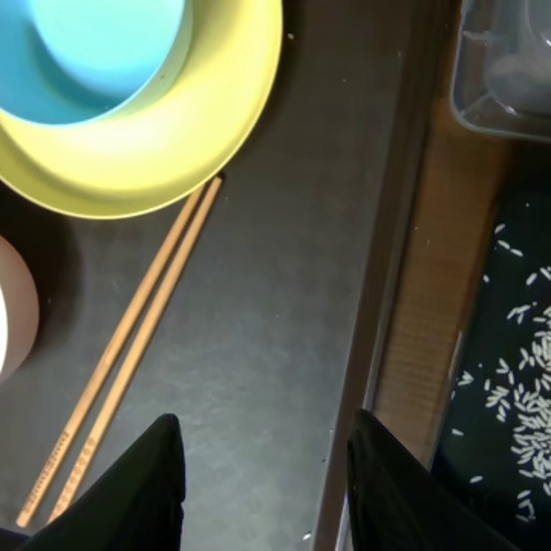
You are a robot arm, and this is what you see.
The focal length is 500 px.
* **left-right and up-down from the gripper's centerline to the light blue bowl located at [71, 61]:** 103 millimeters left, then 64 millimeters up
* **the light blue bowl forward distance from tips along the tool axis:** 222 millimeters
